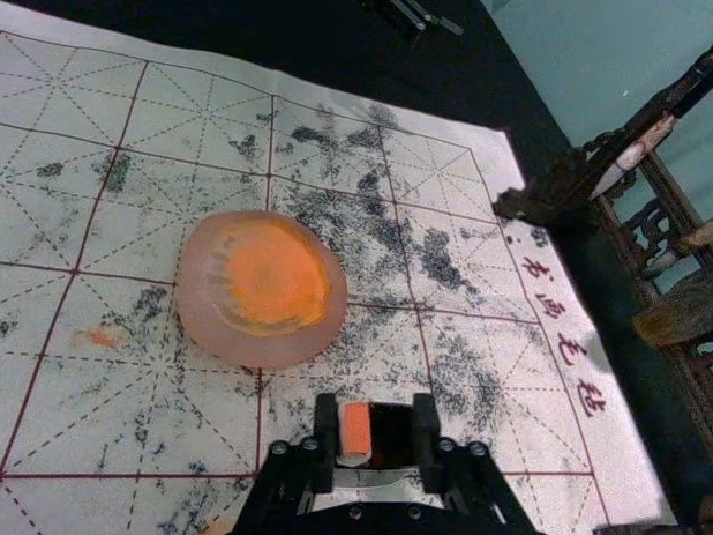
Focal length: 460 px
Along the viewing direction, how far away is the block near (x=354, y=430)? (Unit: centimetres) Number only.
14.4
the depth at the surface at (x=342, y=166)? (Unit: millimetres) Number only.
358
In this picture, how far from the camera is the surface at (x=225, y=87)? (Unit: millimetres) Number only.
365
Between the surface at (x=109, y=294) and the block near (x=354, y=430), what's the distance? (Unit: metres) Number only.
0.159
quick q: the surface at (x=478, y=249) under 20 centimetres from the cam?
No
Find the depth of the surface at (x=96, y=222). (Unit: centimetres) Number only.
25.3
